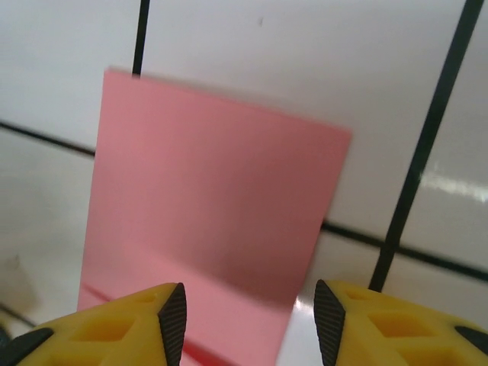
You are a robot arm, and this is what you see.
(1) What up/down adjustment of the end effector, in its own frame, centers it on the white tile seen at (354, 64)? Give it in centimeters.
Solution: up by 7 cm
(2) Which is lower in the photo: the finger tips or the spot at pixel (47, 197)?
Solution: the finger tips
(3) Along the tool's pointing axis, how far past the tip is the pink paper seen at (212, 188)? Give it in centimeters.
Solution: 3 cm
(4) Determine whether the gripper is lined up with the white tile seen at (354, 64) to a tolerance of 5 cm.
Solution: no
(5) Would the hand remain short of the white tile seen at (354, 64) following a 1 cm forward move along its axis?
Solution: yes
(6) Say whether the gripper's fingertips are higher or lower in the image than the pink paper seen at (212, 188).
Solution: lower
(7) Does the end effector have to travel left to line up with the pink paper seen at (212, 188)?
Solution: yes
